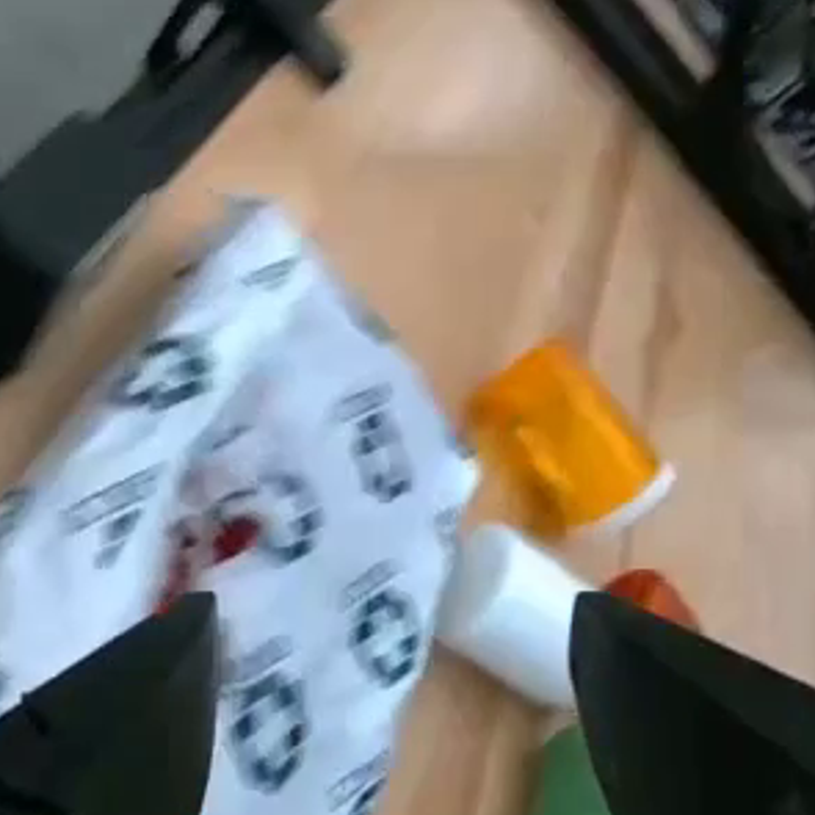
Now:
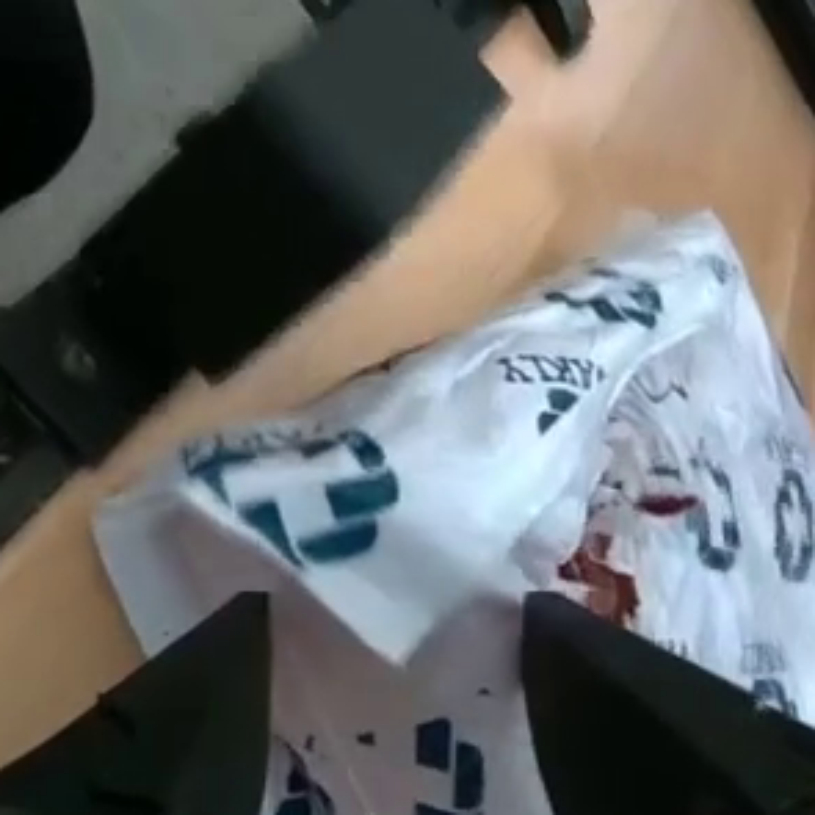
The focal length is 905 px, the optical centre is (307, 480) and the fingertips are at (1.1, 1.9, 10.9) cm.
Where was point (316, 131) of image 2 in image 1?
[22, 238]
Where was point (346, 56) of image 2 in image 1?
[43, 184]
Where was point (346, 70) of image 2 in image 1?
[42, 194]
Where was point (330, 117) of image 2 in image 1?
[33, 225]
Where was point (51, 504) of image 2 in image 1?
out of view
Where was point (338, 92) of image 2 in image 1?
[36, 209]
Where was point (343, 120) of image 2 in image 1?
[42, 225]
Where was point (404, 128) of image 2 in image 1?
[83, 221]
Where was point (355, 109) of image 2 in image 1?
[48, 217]
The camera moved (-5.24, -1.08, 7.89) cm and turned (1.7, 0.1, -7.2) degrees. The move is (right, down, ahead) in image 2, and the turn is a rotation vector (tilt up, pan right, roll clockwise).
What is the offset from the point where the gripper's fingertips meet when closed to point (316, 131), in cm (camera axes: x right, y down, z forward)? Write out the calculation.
Same point in image 1: (22, 238)
Lens distortion: small
With the camera's turn undone = (22, 238) rotated by (-1.7, -0.1, 7.2) degrees = (53, 233)
Shift in x = 53 - 316 = -263 px
Pixels from centre = 53 - 307 = -254 px
Depth = (focal length * move right - pixels from centre * move ahead) / shift = (905 * (-5.24) - (-254) * 7.89) / (-263) = (-4742.2 - (-2004.06)) / (-263) = -2738.14 / (-263) = 10.4 cm
Right of the camera = (x - centre x) * depth / focal length = (316 - 307) * 10.4 / 905 = 0.1 cm
Down from the camera = (y - centre y) * depth / focal length = (131 - 480) * 10.4 / 905 = -4.0 cm
From the fingertips = (right, down, depth) - fingertips = (0.1, -4.0, 10.4) - (1.1, 1.9, 10.9) = (-1.0, -5.9, -0.5) cm
Would closing now pinch that exact spot? no
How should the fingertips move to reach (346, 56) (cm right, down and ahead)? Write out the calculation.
Same point in image 1: (43, 184)
Lens distortion: small
With the camera's turn undone = (43, 184) rotated by (-1.7, -0.1, 7.2) degrees = (81, 183)
Shift in x = 81 - 346 = -265 px
Pixels from centre = 81 - 307 = -226 px
Depth = (focal length * move right - pixels from centre * move ahead) / shift = (905 * (-5.24) - (-226) * 7.89) / (-265) = (-4742.2 - (-1783.14)) / (-265) = -2959.06 / (-265) = 11.2 cm
Right of the camera = (x - centre x) * depth / focal length = (346 - 307) * 11.2 / 905 = 0.5 cm
Down from the camera = (y - centre y) * depth / focal length = (56 - 480) * 11.2 / 905 = -5.2 cm
From the fingertips = (right, down, depth) - fingertips = (0.5, -5.2, 11.2) - (1.1, 1.9, 10.9) = (-0.6, -7.1, 0.3) cm
Would closing now pinch that exact spot? no
